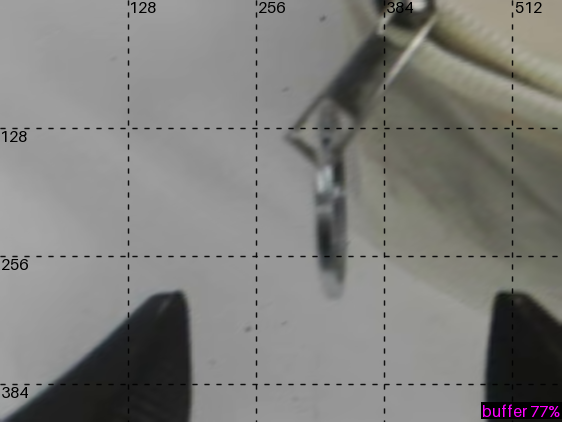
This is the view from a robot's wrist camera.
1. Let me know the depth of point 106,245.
approx. 9.6 inches
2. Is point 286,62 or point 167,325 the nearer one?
point 167,325
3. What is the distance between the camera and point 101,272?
approx. 9.5 inches
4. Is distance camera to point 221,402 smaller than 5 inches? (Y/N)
N
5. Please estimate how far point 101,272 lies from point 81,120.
approx. 2.3 inches
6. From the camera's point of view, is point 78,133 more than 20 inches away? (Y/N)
N
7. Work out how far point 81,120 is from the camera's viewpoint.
approx. 10.3 inches
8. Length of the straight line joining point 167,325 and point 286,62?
approx. 6.5 inches
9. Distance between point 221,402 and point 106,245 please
approx. 2.5 inches
